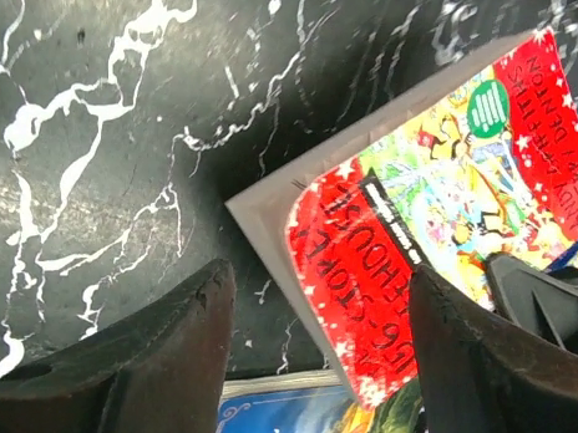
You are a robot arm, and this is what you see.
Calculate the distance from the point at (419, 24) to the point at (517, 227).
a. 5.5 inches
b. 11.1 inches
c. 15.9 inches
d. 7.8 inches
a

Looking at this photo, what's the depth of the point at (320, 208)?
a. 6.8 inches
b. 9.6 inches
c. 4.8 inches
b

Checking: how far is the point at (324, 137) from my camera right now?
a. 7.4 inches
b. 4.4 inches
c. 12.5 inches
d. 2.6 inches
c

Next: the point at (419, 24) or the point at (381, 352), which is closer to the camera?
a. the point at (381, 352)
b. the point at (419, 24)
a

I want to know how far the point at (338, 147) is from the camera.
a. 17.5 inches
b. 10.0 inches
b

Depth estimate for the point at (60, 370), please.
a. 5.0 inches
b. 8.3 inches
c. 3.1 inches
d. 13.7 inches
c

